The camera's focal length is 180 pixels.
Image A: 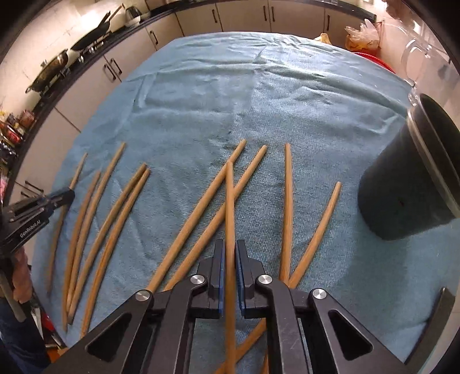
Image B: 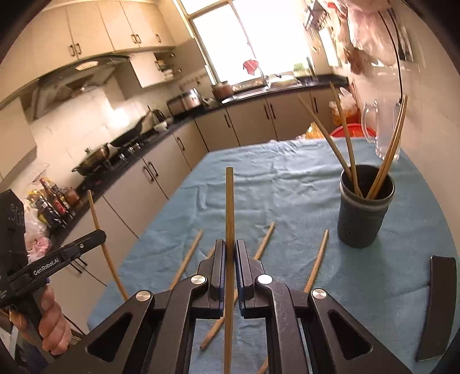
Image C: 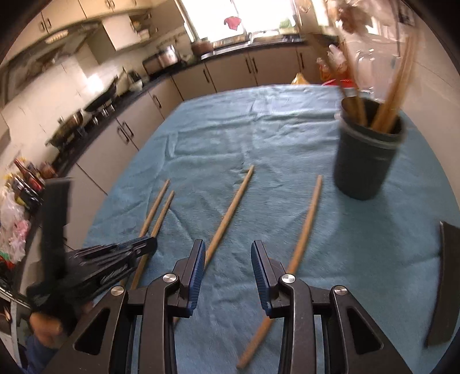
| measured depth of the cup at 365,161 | 5.2 inches. |
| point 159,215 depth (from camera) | 9.9 inches. |
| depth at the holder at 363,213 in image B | 6.6 inches. |
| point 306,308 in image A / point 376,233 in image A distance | 4.1 inches. |
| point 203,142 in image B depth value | 68.7 inches. |
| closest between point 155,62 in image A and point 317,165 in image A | Point 317,165 in image A. |
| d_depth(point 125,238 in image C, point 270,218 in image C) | 1.9 inches. |
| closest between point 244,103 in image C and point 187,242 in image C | Point 187,242 in image C. |
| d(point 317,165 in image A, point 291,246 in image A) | 3.0 inches. |
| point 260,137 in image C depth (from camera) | 11.7 inches. |
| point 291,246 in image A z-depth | 4.8 inches. |
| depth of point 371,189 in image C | 6.0 inches. |
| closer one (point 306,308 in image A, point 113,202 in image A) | Point 306,308 in image A. |
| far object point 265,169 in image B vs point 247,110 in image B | Point 247,110 in image B. |
